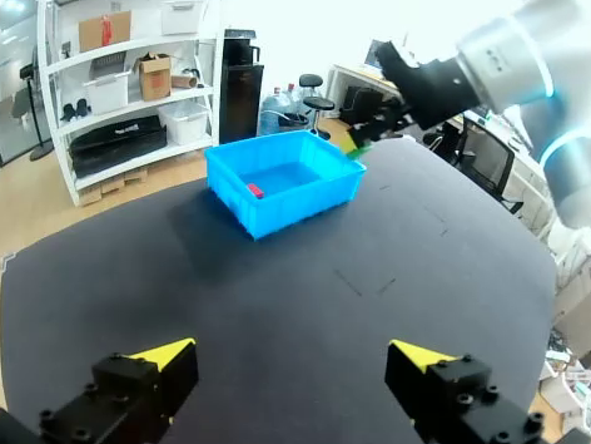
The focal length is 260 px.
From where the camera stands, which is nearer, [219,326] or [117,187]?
[219,326]

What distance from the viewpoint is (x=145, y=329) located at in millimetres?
243

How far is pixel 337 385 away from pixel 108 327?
0.267 meters

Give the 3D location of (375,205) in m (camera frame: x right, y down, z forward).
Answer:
(0.152, -0.034, 0.490)

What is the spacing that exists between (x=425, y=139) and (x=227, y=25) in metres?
1.858

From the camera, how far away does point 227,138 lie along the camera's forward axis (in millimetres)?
2066

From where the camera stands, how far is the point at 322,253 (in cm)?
37.2

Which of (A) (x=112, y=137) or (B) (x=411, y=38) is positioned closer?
(A) (x=112, y=137)

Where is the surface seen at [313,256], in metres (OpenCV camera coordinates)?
(0.025, 0.048, 0.366)

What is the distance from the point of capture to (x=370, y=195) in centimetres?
51.6

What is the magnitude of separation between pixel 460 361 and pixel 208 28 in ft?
7.051

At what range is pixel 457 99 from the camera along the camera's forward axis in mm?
208

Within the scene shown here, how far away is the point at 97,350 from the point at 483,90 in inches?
18.96

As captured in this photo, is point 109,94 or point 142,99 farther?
point 142,99

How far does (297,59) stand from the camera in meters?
2.225

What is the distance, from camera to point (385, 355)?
266 mm

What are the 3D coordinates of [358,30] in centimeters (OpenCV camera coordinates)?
(71.6, -219.8, 236.5)

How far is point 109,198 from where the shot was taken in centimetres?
140.8

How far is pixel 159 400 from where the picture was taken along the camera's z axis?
6.3 centimetres

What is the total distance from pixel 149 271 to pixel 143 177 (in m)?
1.593

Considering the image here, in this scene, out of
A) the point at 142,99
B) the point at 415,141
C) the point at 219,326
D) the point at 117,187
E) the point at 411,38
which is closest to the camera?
the point at 219,326

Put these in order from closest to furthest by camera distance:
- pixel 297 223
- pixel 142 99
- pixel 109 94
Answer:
pixel 297 223
pixel 109 94
pixel 142 99

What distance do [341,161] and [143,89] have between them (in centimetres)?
140.3
